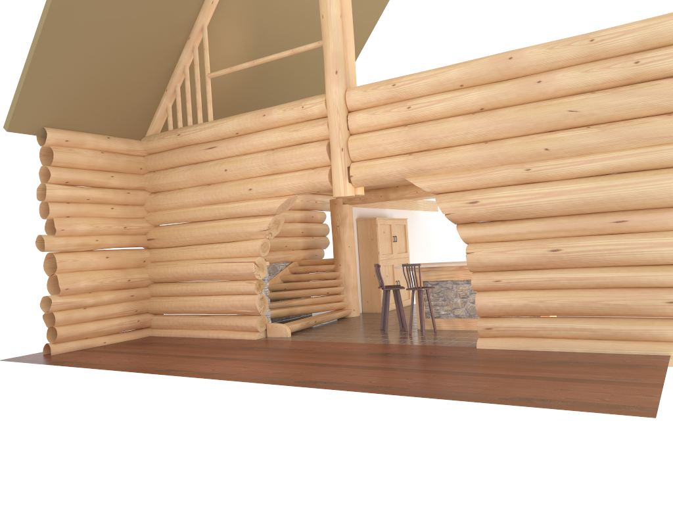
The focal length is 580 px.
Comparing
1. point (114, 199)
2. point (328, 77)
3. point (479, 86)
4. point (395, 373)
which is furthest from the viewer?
point (114, 199)

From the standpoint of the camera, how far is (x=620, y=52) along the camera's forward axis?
8030mm

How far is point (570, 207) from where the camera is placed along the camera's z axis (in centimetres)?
830

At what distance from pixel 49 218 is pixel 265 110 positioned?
15.4 ft

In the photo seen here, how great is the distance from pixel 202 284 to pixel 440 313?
496 cm

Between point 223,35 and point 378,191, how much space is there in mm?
4941

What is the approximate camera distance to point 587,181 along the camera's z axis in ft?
26.9

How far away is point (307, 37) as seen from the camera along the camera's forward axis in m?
14.9

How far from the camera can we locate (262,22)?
13529 millimetres

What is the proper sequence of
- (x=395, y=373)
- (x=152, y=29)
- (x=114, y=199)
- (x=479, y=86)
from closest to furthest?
(x=395, y=373)
(x=479, y=86)
(x=152, y=29)
(x=114, y=199)

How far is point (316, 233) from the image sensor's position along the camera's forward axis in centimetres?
1555

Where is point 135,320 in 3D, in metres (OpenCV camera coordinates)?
(-4.39, 1.49, 12.74)

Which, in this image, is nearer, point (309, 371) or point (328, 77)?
point (309, 371)

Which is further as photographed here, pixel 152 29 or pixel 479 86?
pixel 152 29

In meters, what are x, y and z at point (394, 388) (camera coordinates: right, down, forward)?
(0.67, 1.60, 6.82)

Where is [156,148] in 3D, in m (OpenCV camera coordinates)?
(-4.01, -2.30, 12.95)

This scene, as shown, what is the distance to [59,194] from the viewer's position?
11295 mm

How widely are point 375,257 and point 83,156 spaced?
709 cm

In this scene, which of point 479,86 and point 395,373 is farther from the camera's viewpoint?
point 479,86

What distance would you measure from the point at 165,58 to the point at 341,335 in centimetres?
684

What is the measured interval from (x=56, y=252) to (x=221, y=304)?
3.36 metres

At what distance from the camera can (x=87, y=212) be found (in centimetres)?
1189

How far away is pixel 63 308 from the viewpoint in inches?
448
